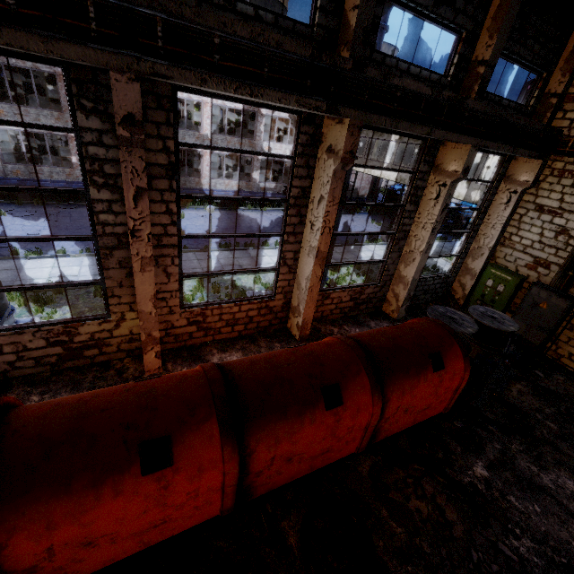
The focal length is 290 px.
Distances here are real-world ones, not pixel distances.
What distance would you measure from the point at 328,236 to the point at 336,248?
12019mm

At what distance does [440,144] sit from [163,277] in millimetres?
9255

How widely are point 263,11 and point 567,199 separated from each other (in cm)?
1150

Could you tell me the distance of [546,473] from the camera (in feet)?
21.9

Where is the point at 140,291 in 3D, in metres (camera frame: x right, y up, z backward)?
(-3.21, -0.09, -6.27)

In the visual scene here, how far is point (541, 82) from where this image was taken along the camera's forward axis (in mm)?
9805

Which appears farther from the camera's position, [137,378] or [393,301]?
[393,301]

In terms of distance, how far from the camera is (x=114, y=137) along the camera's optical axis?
5.44 meters

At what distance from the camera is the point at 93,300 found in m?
10.6

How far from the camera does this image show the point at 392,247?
10484 millimetres

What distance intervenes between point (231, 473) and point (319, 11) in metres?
8.85

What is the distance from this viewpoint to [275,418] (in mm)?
4797

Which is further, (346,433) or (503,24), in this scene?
(503,24)

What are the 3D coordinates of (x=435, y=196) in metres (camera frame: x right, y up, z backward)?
(4.89, 2.97, -9.46)

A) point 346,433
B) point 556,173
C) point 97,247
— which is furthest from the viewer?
point 556,173

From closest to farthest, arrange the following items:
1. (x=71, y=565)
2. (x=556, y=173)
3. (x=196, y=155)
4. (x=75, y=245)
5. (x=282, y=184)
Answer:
(x=71, y=565) → (x=556, y=173) → (x=75, y=245) → (x=282, y=184) → (x=196, y=155)

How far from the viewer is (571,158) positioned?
9.90 m

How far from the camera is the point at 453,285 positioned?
13.7 meters

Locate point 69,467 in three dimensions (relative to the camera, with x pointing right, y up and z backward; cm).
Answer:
(-272, -226, -358)

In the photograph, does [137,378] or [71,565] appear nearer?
[71,565]

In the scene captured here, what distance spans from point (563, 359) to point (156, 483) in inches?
542

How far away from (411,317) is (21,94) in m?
35.4

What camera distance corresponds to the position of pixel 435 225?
968cm
